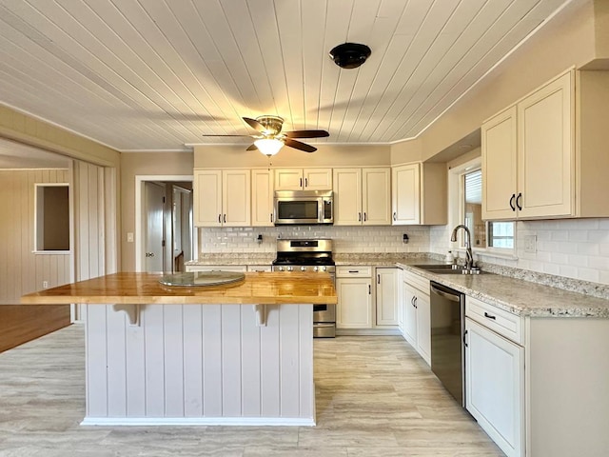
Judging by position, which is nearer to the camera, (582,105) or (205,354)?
(582,105)

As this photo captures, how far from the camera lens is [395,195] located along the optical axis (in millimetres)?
4238

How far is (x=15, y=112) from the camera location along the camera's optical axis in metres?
3.04

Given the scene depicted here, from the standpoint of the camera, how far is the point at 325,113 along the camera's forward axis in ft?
10.4

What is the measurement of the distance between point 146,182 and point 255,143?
8.71ft

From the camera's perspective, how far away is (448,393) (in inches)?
102

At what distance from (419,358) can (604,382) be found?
5.92 feet

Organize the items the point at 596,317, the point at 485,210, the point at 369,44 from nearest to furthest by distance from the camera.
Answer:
the point at 596,317
the point at 369,44
the point at 485,210

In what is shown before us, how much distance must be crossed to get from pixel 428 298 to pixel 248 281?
5.56 ft

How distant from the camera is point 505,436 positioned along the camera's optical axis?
5.86 ft

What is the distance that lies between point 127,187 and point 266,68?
3.32 m

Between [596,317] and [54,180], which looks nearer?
[596,317]

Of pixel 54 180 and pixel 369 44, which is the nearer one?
pixel 369 44

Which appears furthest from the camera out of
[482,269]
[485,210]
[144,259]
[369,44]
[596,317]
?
[144,259]

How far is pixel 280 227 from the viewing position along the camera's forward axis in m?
4.49

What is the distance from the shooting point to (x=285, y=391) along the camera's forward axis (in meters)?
2.20

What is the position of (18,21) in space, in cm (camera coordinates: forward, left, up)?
(176, 153, 111)

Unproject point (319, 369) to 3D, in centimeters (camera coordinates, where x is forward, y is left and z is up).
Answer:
(306, -14, -132)

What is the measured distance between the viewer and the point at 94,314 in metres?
2.20

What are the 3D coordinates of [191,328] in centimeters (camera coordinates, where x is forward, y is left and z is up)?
(220, 75, -67)

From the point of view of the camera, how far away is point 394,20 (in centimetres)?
176

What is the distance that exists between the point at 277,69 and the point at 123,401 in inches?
98.2

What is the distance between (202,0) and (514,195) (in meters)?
2.13
